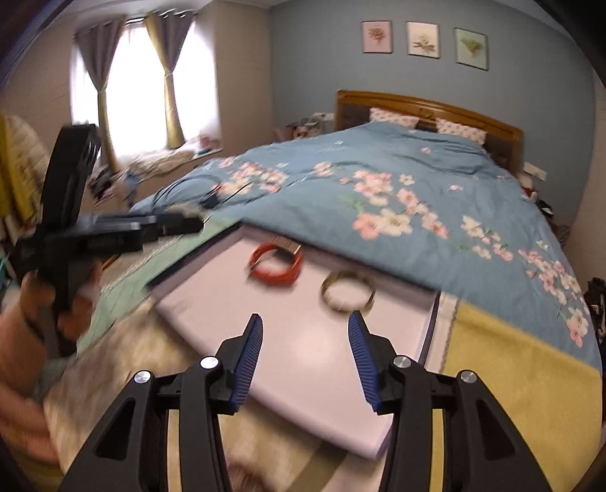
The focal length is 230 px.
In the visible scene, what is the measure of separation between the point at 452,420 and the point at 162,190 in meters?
1.163

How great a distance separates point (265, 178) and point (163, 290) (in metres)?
0.743

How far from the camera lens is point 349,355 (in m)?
0.206

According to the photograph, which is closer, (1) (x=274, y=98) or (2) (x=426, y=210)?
(2) (x=426, y=210)

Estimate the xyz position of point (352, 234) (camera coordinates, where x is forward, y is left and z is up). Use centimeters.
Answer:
(47.8, -10.0, 5.8)

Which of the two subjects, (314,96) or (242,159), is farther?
(314,96)

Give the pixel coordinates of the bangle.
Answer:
[348, 291]

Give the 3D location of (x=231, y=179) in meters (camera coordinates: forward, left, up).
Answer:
(0.888, 0.300, 0.341)

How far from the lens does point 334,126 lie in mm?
2175

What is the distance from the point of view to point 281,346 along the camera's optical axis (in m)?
0.216

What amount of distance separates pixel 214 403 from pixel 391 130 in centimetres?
196.9

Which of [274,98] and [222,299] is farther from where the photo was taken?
[274,98]

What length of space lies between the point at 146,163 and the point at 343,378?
2338 millimetres

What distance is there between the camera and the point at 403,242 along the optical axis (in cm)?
46.5

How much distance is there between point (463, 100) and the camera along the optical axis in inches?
50.30

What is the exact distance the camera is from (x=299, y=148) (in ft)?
3.956

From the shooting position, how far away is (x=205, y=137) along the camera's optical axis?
2.186 meters

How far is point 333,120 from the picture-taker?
2.151 metres
